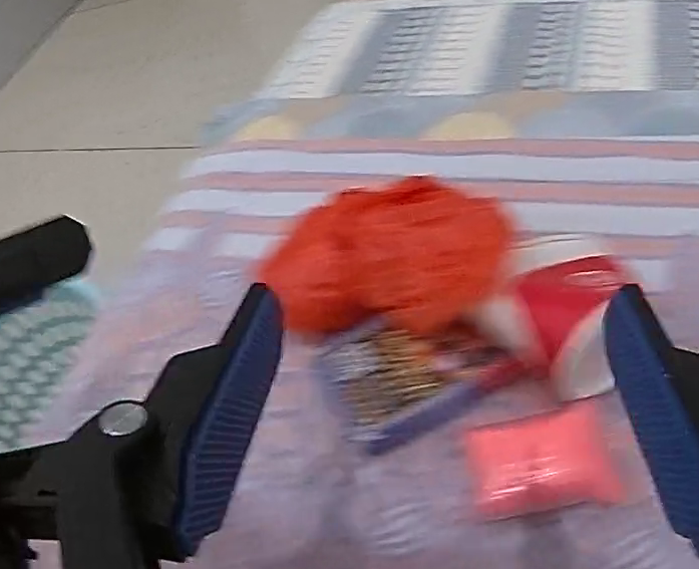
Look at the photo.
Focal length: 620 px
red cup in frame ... True
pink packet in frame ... True
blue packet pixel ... (x=401, y=379)
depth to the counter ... Not in the image
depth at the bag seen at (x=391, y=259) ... 27.6 centimetres
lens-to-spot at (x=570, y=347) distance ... 22.2 centimetres
